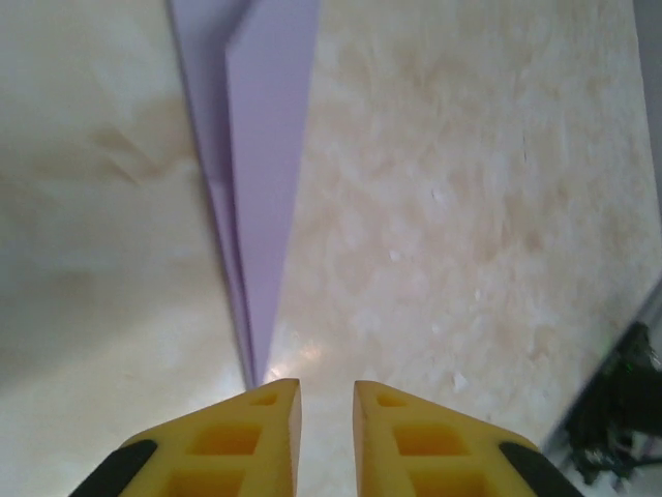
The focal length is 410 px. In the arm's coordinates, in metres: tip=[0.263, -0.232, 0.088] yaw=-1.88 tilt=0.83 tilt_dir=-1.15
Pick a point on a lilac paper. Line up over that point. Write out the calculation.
Lilac paper: pixel (246, 52)
Spot straight below the gripper: (197, 351)
Gap right in the picture ~ 0.012 m
Gap up in the picture ~ 0.116 m
Picture right, in the arm's axes = (cos(yaw), sin(yaw)) = (cos(-1.88), sin(-1.88)) = (-0.304, -0.953)
Picture up, in the arm's axes = (-sin(yaw), cos(yaw)) = (0.953, -0.304)
Move = gap right * picture right + gap up * picture up = 0.012 * (-0.304, -0.953) + 0.116 * (0.953, -0.304) = (0.107, -0.047) m
Target = tip + move = (0.263, -0.232) + (0.107, -0.047) = (0.370, -0.279) m
Length of the move = sqrt(0.107**2 + (-0.047)**2) = 0.117 m
Lined up before the move (within 0.02 m)? 0.117 >= 0.02, so no
